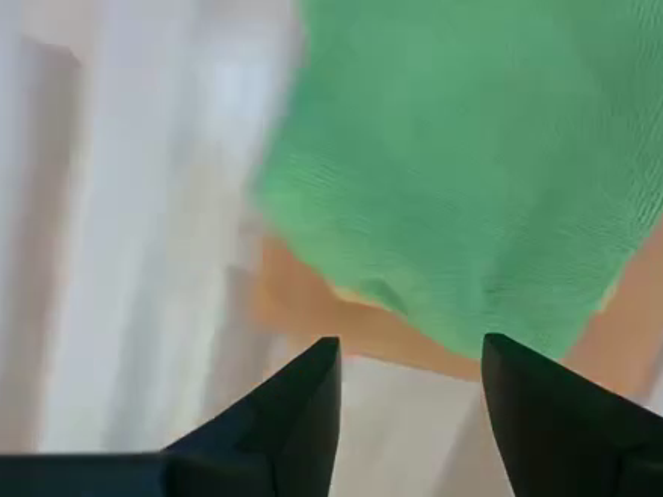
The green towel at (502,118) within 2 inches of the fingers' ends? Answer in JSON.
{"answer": false}
